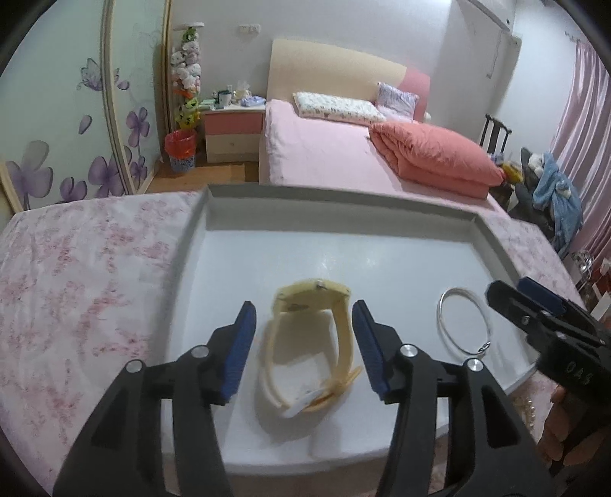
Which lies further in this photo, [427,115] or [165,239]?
[427,115]

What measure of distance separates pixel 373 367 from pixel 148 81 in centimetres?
193.1

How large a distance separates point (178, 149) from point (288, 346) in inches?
68.56

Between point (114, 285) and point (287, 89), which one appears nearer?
point (114, 285)

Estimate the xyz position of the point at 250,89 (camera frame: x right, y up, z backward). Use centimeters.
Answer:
(-44.6, 130.6, -155.8)

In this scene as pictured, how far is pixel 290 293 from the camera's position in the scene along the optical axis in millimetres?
127

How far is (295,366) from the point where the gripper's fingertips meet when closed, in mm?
38

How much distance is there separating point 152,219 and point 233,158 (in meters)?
1.663

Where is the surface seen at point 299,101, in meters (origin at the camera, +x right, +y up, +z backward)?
(-0.035, 1.048, -1.426)

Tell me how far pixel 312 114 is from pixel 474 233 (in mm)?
1440

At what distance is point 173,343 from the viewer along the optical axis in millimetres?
116

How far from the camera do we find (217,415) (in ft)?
0.334

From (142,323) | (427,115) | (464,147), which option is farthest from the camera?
(427,115)

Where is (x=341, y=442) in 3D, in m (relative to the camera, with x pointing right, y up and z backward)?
(0.021, -0.111, -0.100)

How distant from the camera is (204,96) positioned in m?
1.516

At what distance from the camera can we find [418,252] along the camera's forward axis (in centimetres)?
22.0

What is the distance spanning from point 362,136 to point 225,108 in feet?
3.202

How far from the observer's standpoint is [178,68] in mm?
1138

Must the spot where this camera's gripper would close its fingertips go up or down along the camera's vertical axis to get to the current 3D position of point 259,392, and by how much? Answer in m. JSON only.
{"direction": "down", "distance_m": 0.049}

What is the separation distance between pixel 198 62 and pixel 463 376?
2052 mm

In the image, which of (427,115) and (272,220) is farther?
(427,115)

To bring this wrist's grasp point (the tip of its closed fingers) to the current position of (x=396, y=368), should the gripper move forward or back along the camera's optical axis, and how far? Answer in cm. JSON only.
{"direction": "back", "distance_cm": 5.9}

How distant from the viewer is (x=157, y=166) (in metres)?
1.513

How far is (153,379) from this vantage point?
62 millimetres

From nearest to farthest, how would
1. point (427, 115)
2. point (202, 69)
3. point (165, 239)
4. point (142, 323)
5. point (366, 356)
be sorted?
point (366, 356)
point (142, 323)
point (165, 239)
point (202, 69)
point (427, 115)

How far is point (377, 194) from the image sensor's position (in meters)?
0.221

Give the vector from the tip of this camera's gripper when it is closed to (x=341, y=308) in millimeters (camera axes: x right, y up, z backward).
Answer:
(22, -1, -6)
